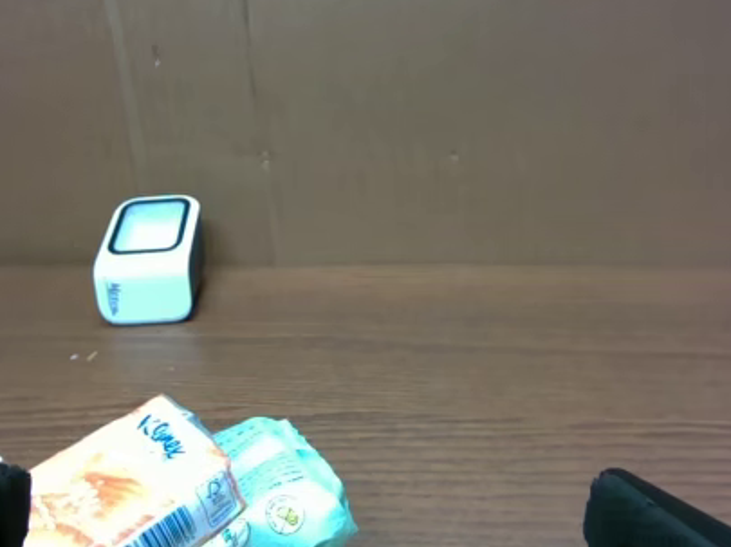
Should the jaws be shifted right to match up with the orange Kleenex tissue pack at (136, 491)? no
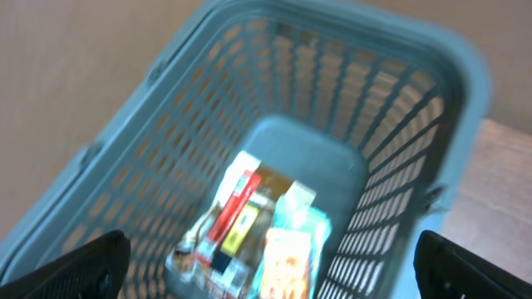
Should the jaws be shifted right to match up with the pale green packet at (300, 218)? yes
